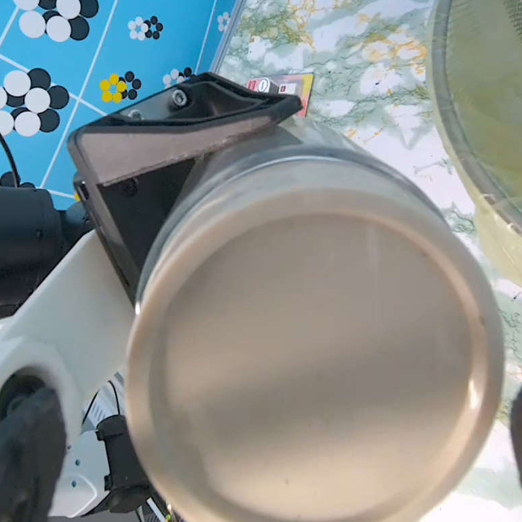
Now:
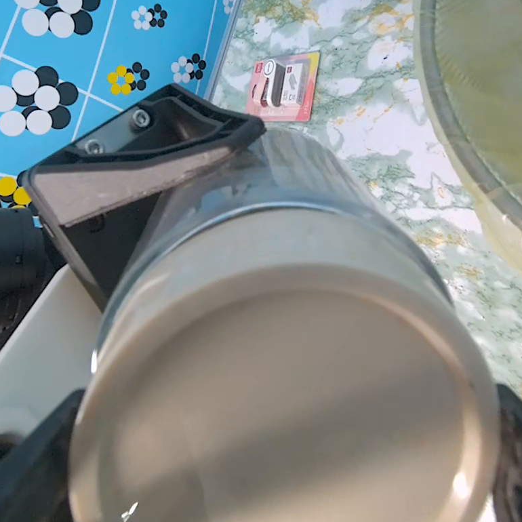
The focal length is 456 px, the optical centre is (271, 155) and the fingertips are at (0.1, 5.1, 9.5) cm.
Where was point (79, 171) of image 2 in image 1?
[125, 133]
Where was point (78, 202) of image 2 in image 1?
[120, 162]
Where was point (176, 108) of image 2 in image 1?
[213, 90]
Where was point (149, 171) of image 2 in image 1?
[193, 135]
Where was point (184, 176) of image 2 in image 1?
[225, 141]
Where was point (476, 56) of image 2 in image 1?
[478, 83]
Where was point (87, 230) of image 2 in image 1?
[121, 194]
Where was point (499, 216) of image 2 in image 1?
[503, 225]
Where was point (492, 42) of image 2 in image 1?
[492, 71]
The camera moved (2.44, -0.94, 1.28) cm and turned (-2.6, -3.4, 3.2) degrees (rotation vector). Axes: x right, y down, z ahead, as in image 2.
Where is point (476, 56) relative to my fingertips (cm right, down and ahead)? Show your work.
Same point in image 1: (478, 83)
Lens distortion: small
With the camera's turn undone = (478, 83) rotated by (2.6, 3.4, -3.2) degrees = (508, 46)
Parallax in x = 508 - 476 = 32 px
Pixels from centre = 508 - 271 = 237 px
Depth = (focal length · move right - pixels from centre · move ahead) / parallax = (456 · 2.44 - 237 · 1.28) / 32 = (1112.64 - 303.36) / 32 = 809.28 / 32 = 25.3 cm
Right of the camera ≈ 11.3 cm
Down from the camera ≈ -5.1 cm
Offset = (right, down, depth) - fingertips = (11.3, -5.1, 25.3) - (0.1, 5.1, 9.5) = (11.2, -10.2, 15.8) cm
If I closed now, would that point be between the fingertips? no
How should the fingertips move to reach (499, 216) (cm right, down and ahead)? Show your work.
Same point in image 1: (503, 225)
Lens distortion: small
With the camera's turn undone = (503, 225) rotated by (2.6, 3.4, -3.2) degrees = (540, 192)
Parallax in x = 540 - 499 = 41 px
Pixels from centre = 540 - 271 = 269 px
Depth = (focal length · move right - pixels from centre · move ahead) / parallax = (456 · 2.44 - 269 · 1.28) / 41 = (1112.64 - 344.32) / 41 = 768.32 / 41 = 18.7 cm
Right of the camera ≈ 9.3 cm
Down from the camera ≈ 2.3 cm
Offset = (right, down, depth) - fingertips = (9.3, 2.3, 18.7) - (0.1, 5.1, 9.5) = (9.2, -2.8, 9.2) cm
If I closed now, would that point be between the fingertips? no
